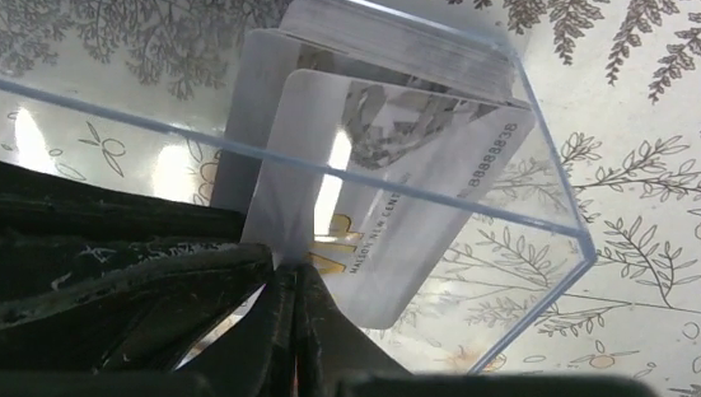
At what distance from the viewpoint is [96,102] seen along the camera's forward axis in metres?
0.149

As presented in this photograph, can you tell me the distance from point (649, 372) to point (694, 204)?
9.4 centimetres

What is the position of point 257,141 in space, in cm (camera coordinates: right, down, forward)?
(-2.1, -1.2, 12.1)

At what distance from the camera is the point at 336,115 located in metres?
0.121

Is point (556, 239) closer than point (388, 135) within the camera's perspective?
No

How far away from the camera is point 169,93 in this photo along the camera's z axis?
0.147 meters

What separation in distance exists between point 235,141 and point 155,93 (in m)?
0.042

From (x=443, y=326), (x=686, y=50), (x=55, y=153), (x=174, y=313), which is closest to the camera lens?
(x=174, y=313)

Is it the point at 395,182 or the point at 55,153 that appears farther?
the point at 55,153

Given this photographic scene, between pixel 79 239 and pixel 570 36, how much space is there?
11.5 centimetres

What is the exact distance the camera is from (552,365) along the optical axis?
23.1 centimetres

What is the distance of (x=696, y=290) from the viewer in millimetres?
194

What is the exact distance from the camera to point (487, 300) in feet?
0.666

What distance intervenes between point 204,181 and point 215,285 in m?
0.060

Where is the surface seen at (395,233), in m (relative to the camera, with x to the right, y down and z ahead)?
(0.011, 0.009, 0.140)

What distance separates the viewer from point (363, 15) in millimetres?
128

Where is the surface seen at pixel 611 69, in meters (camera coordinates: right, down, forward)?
(0.062, -0.031, 0.138)

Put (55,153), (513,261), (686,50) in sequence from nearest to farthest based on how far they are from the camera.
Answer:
(686,50) < (55,153) < (513,261)

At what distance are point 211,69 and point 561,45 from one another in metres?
0.086

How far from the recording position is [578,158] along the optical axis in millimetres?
157

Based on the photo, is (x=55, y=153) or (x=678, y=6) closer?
(x=678, y=6)

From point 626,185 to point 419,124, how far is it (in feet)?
0.248

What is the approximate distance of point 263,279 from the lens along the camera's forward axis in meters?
0.134
